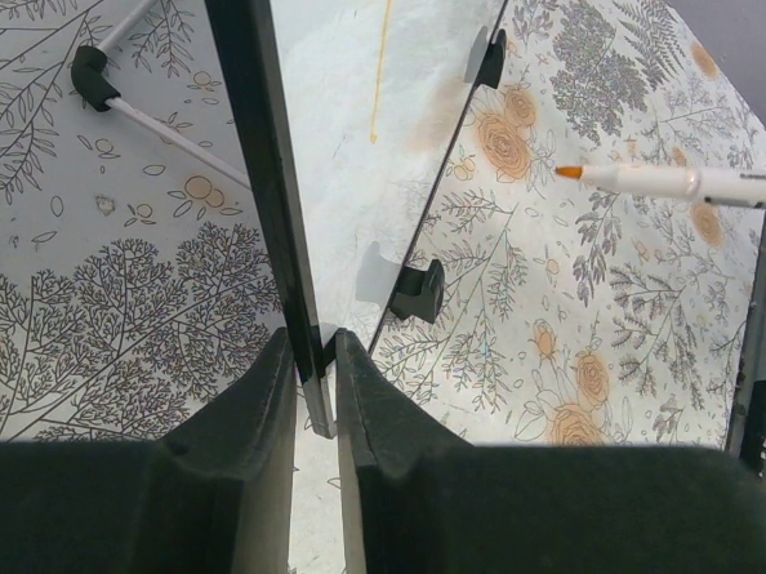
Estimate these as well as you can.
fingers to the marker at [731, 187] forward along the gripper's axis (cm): 3
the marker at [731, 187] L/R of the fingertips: right
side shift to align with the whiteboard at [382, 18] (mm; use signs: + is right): +12
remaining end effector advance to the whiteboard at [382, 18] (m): 0.02
